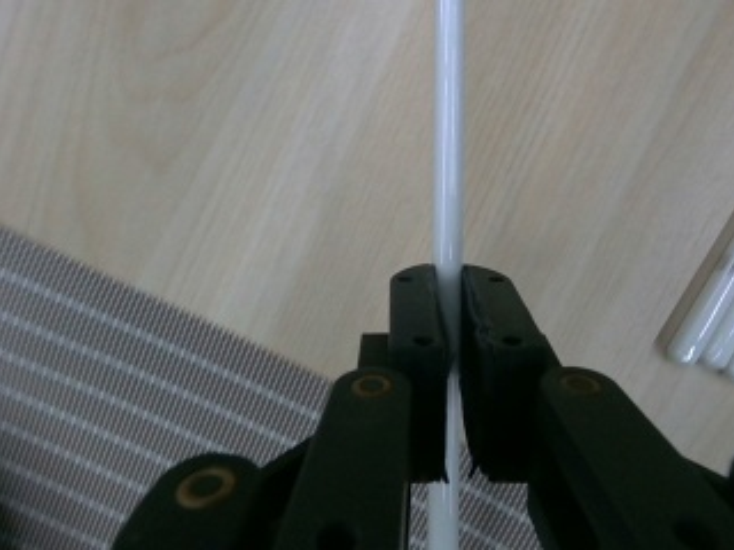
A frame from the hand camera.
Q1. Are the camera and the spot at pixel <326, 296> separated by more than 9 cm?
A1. Yep.

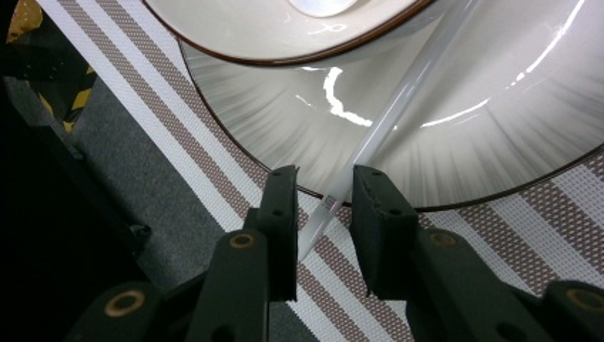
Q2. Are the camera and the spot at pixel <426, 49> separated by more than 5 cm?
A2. Yep.

